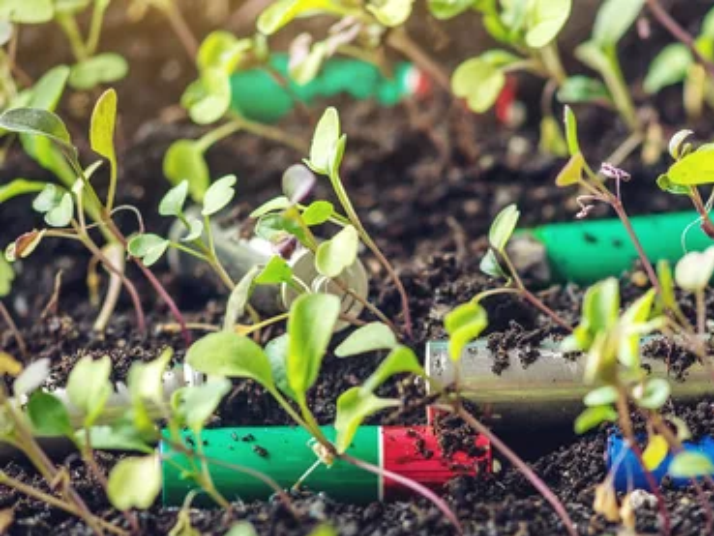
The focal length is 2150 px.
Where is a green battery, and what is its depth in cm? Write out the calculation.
Pixel: (306, 465)
Opposite edges: (163, 469), (488, 457)
Size in the image = sqrt((488 - 163)^2 + (469 - 457)^2) = 325 px
Actual size ≈ 5.0 cm
Depth = focal length * actual size / size in the image = 2150 * 5.0 / 325 = 33.1 cm
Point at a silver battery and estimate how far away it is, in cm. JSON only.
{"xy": [565, 380], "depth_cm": 33.5}
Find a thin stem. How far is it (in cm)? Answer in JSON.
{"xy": [523, 469], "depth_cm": 31.5}
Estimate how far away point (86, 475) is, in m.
0.33
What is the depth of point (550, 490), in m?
0.32
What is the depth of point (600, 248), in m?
0.37
